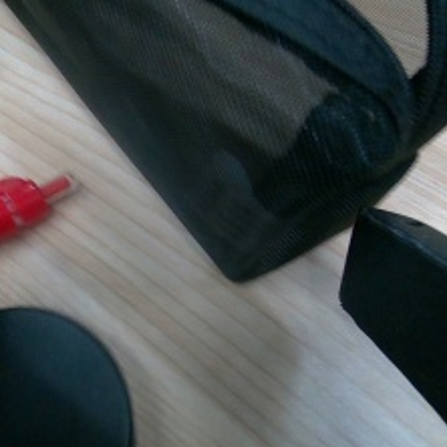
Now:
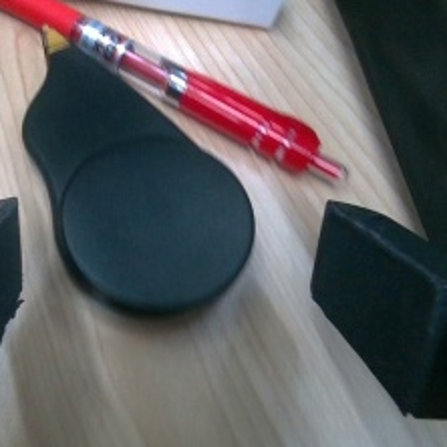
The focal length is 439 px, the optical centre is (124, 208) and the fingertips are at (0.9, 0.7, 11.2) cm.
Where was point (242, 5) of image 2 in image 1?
out of view
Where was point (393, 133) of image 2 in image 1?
[115, 129]
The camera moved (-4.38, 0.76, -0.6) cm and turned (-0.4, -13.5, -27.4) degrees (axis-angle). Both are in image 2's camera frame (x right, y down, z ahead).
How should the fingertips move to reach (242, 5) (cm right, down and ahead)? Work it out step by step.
In image 1: out of view, so can't triangulate
Estimated depth ≈ 15.6 cm
Right of the camera = (x - centre x) * depth / focal length = (242 - 124) * 15.6 / 439 = 4.2 cm
Down from the camera = (y - centre y) * depth / focal length = (5 - 208) * 15.6 / 439 = -7.2 cm
From the fingertips = (right, down, depth) - fingertips = (4.2, -7.2, 15.6) - (0.9, 0.7, 11.2) = (3.3, -7.9, 4.4) cm
Between the fingers? no
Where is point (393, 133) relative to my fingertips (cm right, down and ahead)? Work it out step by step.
In image 1: (115, 129)
Lens distortion: small
Without the rotation = (115, 129) rotated by (0.4, 13.5, 27.4) degrees = (256, 153)
Disparity in x = 256 - 393 = -137 px
Pixels from centre = 256 - 124 = 132 px
Depth = (focal length * move right - pixels from centre * move ahead) / disparity = (439 * (-4.38) - 132 * (-0.6)) / (-137) = (-1922.82 - (-79.2)) / (-137) = -1843.62 / (-137) = 13.5 cm
Right of the camera = (x - centre x) * depth / focal length = (393 - 124) * 13.5 / 439 = 8.3 cm
Down from the camera = (y - centre y) * depth / focal length = (133 - 208) * 13.5 / 439 = -2.3 cm
From the fingertips = (right, down, depth) - fingertips = (8.3, -2.3, 13.5) - (0.9, 0.7, 11.2) = (7.4, -3.0, 2.3) cm
Between the fingers? no
